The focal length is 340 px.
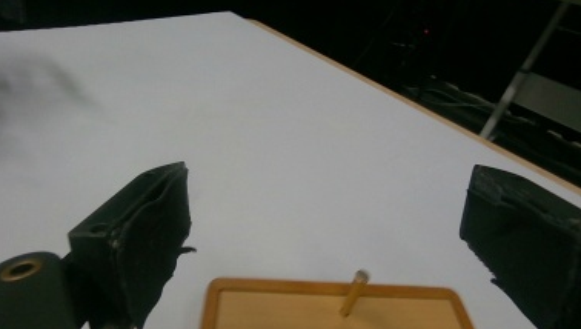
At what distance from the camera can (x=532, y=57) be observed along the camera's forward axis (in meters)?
1.329

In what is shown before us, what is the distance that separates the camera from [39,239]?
0.790 ft

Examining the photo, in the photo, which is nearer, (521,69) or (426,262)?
(426,262)

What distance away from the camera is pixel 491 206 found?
79mm

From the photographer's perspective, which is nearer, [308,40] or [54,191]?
[54,191]

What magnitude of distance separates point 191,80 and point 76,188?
223 millimetres

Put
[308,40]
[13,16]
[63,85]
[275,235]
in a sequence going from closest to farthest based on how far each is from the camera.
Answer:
[275,235] → [13,16] → [63,85] → [308,40]

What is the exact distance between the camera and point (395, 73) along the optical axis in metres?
1.894

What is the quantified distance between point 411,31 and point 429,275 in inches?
70.71

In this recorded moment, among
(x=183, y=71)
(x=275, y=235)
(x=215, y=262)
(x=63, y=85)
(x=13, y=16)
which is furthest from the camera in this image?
(x=183, y=71)

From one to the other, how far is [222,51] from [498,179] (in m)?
0.526

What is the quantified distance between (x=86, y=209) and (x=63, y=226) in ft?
0.066

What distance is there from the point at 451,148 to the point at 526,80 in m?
1.307

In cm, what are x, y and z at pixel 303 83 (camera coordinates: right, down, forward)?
(2.0, -12.0, 49.8)

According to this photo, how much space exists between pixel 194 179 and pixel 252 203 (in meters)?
0.061

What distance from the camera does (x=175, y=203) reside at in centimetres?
8.2

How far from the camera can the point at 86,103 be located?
378 millimetres

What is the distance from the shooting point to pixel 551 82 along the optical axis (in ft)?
4.454

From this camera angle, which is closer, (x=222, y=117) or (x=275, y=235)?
(x=275, y=235)

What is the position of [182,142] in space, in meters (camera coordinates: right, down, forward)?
(-0.114, -0.023, 0.351)

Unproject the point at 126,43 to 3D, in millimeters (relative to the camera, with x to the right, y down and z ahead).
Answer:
(-251, -185, 512)

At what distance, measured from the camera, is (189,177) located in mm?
312

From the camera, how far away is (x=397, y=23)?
1509 millimetres
